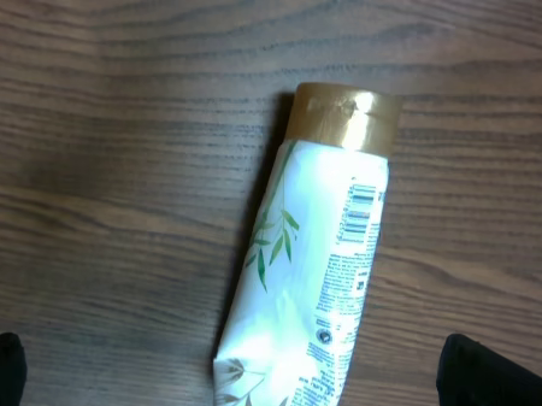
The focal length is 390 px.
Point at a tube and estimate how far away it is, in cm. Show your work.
Location: (284, 356)
Opposite edges: (248, 248), (366, 283)
Size in pixels = √((366 - 248)² + (283 - 248)²) = 123 px
Actual size ≈ 5.7 cm
Depth = focal length · actual size / size in pixels = 390 · 5.7 / 123 = 18.1 cm
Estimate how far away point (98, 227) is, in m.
0.204
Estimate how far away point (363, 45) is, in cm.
20.1
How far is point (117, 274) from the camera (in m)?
0.209
